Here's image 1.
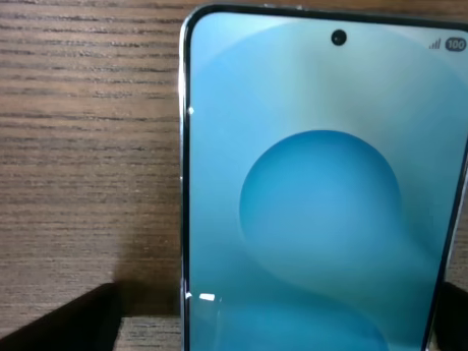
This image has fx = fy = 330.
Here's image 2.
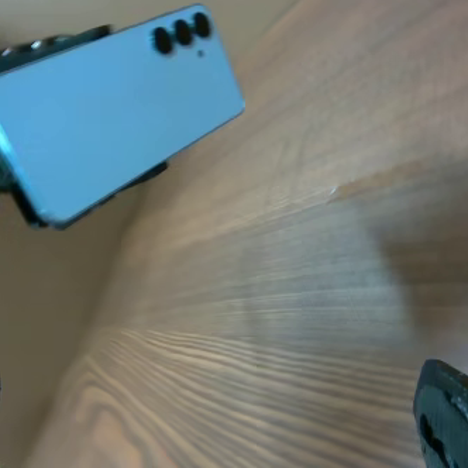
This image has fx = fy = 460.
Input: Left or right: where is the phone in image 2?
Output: left
